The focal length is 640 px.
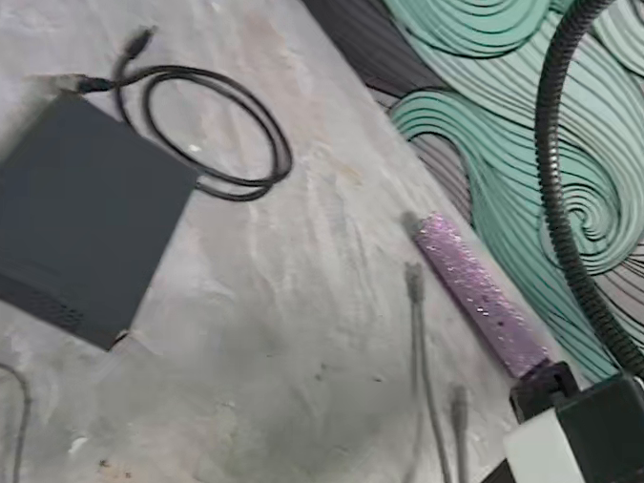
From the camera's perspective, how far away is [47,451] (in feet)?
1.167

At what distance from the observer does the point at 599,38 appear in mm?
722

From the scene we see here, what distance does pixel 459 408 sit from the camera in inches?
21.95

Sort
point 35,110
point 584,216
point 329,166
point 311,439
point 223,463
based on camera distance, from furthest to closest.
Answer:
point 584,216 → point 329,166 → point 35,110 → point 311,439 → point 223,463

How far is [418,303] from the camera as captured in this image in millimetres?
620

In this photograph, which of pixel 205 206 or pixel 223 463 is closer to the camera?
pixel 223 463

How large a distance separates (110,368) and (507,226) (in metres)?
0.568

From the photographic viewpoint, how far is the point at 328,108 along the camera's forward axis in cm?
74.4

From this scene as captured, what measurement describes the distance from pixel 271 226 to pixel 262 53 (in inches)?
9.49

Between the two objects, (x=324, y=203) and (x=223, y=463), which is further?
(x=324, y=203)

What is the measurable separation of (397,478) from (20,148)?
1.071 ft

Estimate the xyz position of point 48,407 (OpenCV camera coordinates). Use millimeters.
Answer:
(-148, 88, 371)

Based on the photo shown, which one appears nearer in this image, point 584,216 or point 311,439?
point 311,439

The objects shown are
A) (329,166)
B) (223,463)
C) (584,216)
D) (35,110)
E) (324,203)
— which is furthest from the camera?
(584,216)

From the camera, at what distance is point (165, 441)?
0.393 m

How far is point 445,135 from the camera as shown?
2.809 ft

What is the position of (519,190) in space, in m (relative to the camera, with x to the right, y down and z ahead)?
(0.255, -0.058, 0.807)

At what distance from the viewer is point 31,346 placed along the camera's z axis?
389 mm

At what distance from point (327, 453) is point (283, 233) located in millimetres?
192

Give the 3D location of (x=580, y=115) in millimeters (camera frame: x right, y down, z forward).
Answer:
(308, -137, 747)

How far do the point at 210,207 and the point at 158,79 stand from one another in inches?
5.07

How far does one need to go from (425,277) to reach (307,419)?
24.1cm

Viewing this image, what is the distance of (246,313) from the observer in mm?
492
